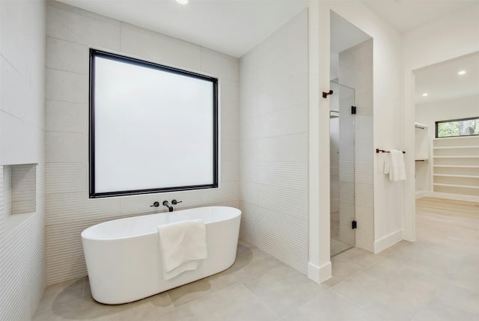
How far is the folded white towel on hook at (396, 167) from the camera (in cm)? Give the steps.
Edge pixels: (395, 149), (395, 181)
True span ~ 39.2 cm
Span in the image = 181 - 149 = 32 px
Focal length ~ 210 px
Distance from the camera = focal length * true span / span in the image = 210 * 39.2 / 32 = 257.2 cm
